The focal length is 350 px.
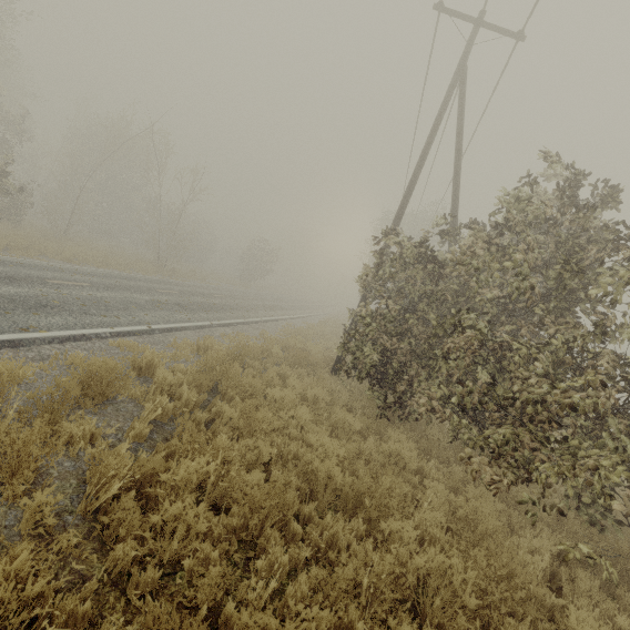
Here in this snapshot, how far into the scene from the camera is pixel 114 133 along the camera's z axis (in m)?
22.5

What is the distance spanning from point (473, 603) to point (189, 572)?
2.59m

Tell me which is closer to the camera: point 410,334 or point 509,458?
point 509,458

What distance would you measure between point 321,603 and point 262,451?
2084 mm

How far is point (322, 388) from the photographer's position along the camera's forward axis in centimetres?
863

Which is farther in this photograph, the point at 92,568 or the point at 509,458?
the point at 509,458

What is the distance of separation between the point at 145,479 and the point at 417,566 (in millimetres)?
3028

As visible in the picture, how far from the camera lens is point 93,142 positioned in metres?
33.2

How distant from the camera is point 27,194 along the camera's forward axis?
75.2 ft

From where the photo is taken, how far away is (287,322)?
842 inches

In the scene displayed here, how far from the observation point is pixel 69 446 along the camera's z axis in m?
4.14

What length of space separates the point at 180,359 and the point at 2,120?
23776 mm

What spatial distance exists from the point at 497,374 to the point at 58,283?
1178 cm

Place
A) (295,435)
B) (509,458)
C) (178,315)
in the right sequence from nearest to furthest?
(509,458) → (295,435) → (178,315)

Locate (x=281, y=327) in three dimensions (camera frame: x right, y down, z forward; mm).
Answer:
(-1705, 657, 18470)

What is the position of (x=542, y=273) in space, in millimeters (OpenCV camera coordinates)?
(3870, -704, 5848)

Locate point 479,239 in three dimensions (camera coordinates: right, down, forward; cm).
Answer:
(317, -145, 665)

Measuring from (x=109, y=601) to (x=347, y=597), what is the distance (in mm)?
1925

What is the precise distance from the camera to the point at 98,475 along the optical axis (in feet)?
11.1

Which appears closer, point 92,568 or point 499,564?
point 92,568

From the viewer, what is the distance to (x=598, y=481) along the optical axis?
13.2 feet

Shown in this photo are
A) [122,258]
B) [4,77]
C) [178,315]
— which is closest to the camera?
[178,315]

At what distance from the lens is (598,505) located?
5.61 meters
